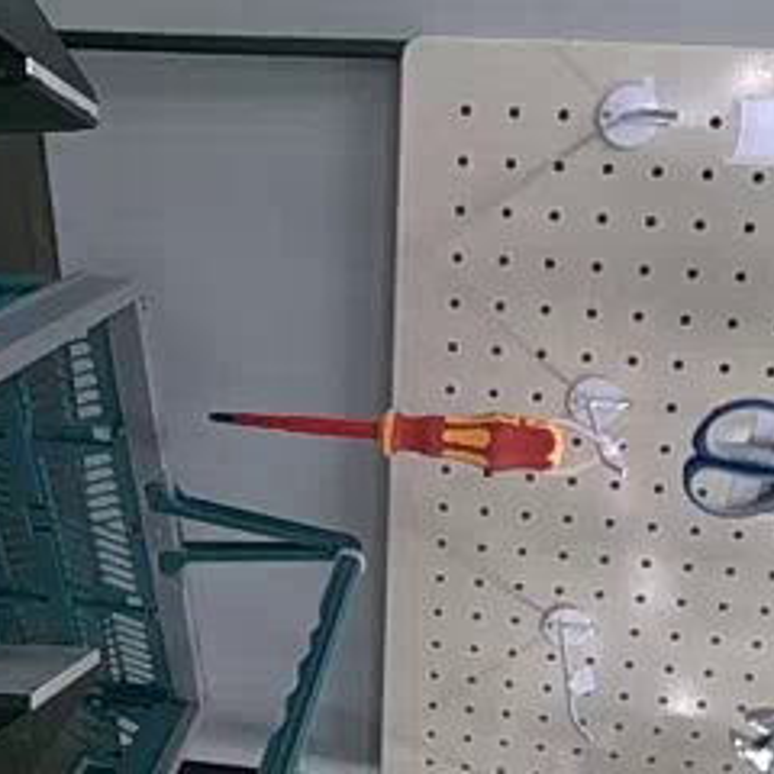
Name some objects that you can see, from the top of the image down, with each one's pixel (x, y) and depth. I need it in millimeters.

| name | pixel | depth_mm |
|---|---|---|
| pegboard hook | [630, 117] | 405 |
| pegboard hook | [591, 404] | 455 |
| red screwdriver | [491, 443] | 380 |
| pegboard hook | [565, 630] | 511 |

